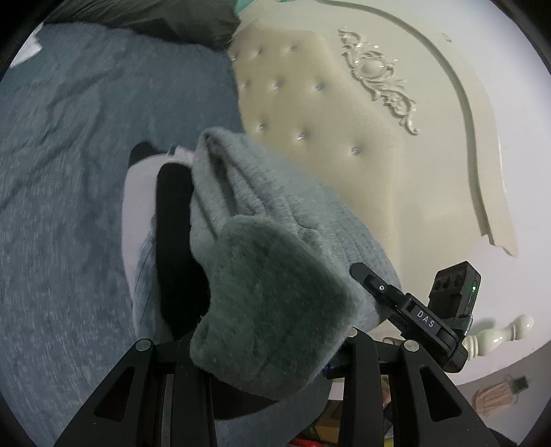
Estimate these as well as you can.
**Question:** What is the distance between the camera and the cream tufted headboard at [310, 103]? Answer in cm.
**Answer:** 43.5 centimeters

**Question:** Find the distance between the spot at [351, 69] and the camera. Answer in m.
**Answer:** 0.361 meters

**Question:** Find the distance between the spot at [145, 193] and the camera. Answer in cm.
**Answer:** 23.4 centimeters

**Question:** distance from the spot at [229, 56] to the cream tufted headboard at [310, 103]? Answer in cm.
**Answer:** 44.7 centimeters

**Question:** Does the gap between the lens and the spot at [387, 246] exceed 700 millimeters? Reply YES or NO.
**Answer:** NO

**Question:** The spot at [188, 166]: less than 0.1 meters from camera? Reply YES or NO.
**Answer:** NO

